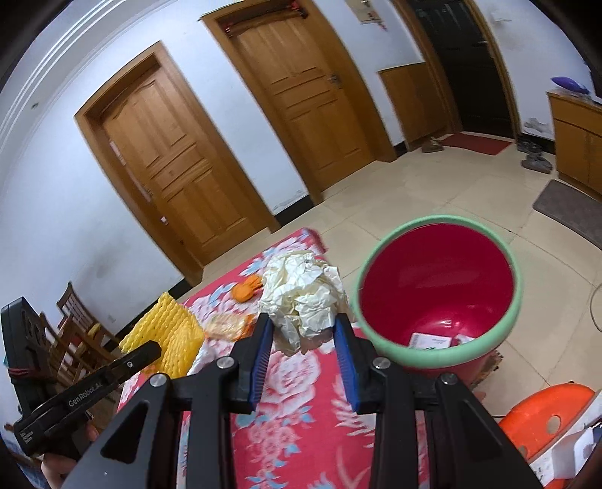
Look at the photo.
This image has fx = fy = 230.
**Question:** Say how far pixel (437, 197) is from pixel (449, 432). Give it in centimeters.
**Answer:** 153.6 centimeters

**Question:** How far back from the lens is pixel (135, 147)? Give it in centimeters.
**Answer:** 148.7 centimeters

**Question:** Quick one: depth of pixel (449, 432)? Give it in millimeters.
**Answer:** 42 millimeters

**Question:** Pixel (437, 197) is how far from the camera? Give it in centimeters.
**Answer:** 125.6 centimeters

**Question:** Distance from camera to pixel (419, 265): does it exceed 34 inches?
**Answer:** nope

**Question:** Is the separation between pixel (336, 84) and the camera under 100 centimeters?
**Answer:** nope

